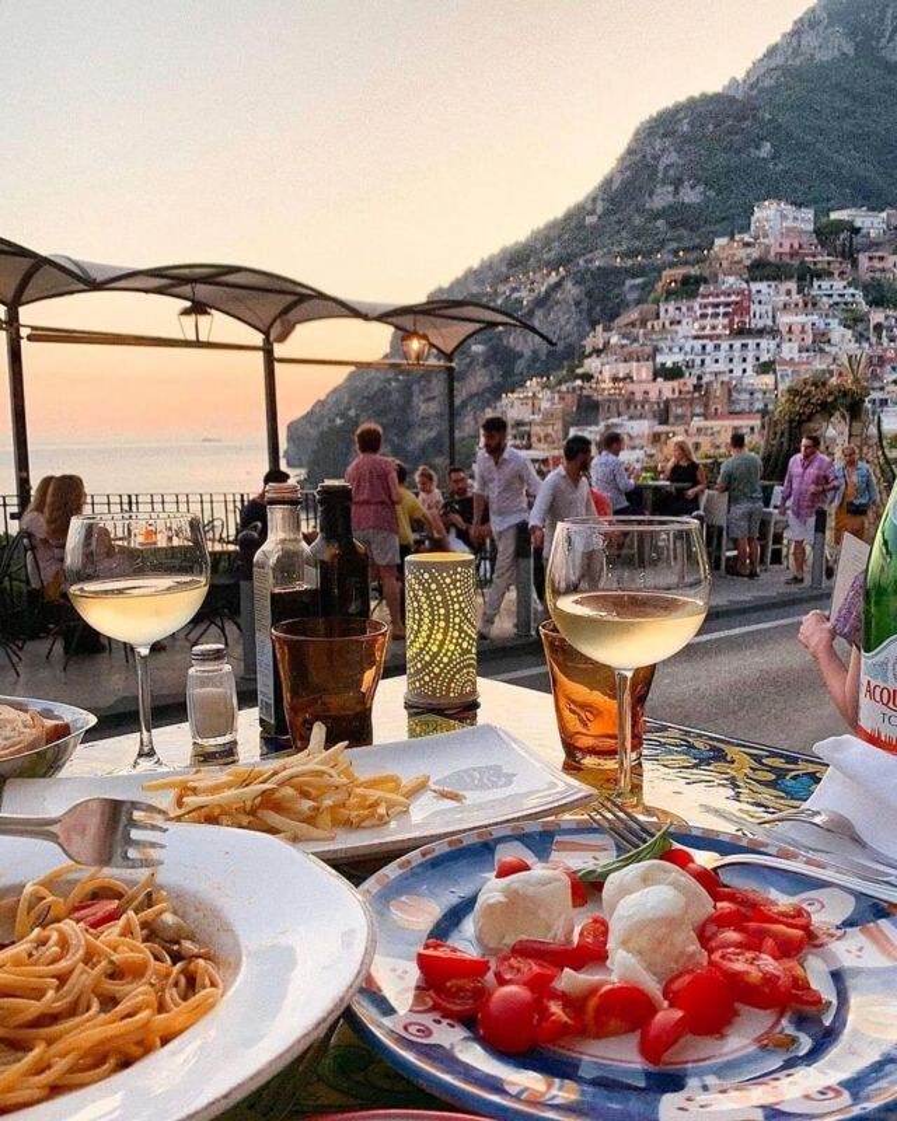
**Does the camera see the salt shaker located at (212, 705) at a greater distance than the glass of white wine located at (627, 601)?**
Yes

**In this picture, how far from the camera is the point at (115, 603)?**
38.9in or so.

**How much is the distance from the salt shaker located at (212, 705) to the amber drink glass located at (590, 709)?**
~11.1in

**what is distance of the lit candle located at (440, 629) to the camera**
I'd estimate 43.6in.

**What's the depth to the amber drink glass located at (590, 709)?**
It's 38.4in away.

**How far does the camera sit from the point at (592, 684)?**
Approximately 38.0in.

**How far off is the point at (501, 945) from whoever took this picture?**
Approximately 27.4in.

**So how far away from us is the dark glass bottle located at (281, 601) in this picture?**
Roughly 42.5in from the viewpoint.

